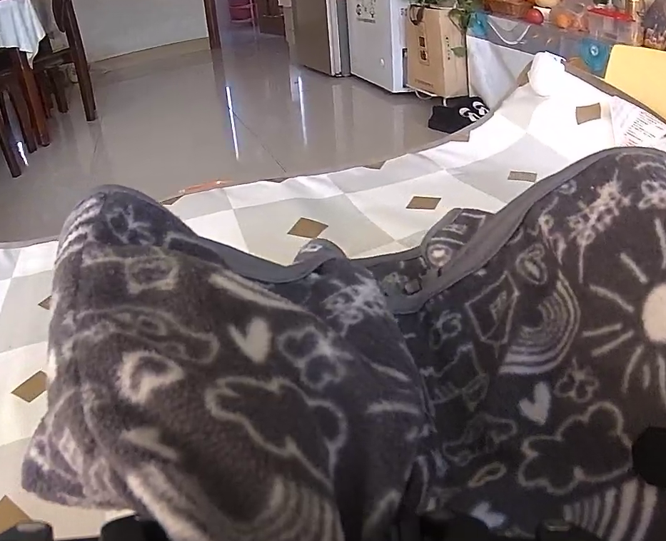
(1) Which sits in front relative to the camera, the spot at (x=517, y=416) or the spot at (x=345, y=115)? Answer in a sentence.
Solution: Of the spot at (x=517, y=416) and the spot at (x=345, y=115), the lower depth value goes to the spot at (x=517, y=416).
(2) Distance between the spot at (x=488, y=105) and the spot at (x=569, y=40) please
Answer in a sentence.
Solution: From the spot at (x=488, y=105) to the spot at (x=569, y=40) it is 0.48 metres.
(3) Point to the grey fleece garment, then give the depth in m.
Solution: (x=604, y=319), 0.15 metres
